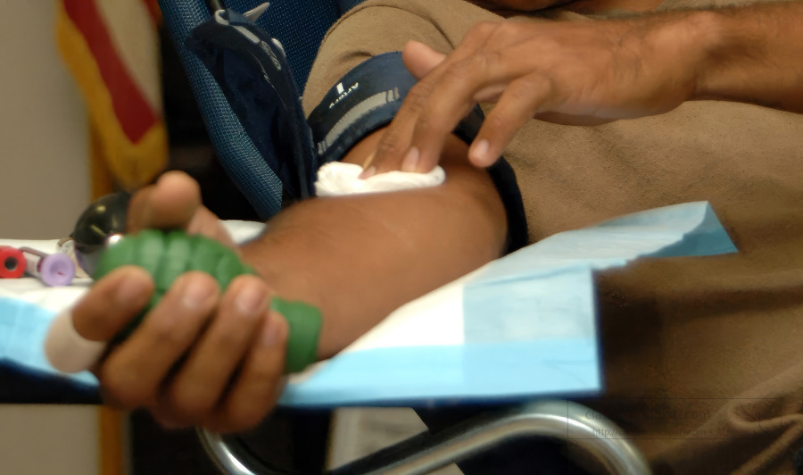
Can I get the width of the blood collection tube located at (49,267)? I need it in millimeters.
15 millimeters
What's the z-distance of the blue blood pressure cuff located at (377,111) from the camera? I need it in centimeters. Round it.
51 centimeters
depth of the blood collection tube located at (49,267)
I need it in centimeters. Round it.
42 centimeters
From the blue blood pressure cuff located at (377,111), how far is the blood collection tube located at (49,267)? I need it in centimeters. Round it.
20 centimeters
